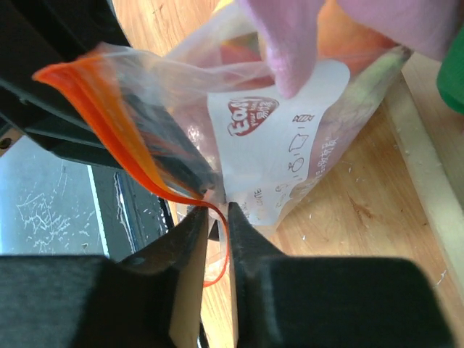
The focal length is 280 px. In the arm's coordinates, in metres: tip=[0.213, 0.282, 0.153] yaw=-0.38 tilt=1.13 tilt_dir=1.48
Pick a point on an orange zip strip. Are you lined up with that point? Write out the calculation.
Orange zip strip: at (134, 161)
Going straight down, the gripper lands at: (298, 215)
Error right in the picture ≈ 0.004 m
Error up in the picture ≈ 0.014 m
Picture right, in the arm's axes = (cos(yaw), sin(yaw)) = (cos(-0.38), sin(-0.38)) = (0.929, -0.371)
Picture up, in the arm's axes = (-sin(yaw), cos(yaw)) = (0.371, 0.929)
Move = error right × picture right + error up × picture up = 0.004 × (0.929, -0.371) + 0.014 × (0.371, 0.929) = (0.009, 0.012) m
Goal = tip + move = (0.213, 0.282) + (0.009, 0.012) = (0.222, 0.294) m
Length of the move = √(0.009² + 0.012²) = 0.015 m
Lined up (within 0.02 m)? 0.015 < 0.02, so yes
